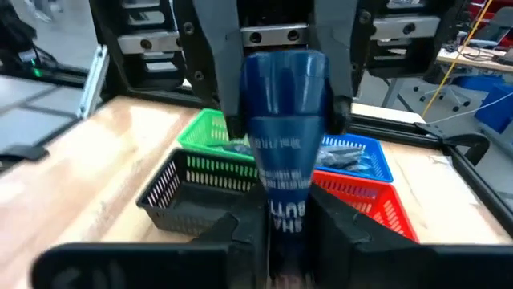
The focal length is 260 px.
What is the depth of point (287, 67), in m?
0.07
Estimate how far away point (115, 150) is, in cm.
39.1
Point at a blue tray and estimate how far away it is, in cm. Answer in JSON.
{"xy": [380, 175], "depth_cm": 34.9}
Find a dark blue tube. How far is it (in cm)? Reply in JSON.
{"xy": [284, 75], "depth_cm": 7.1}
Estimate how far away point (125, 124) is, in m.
0.45
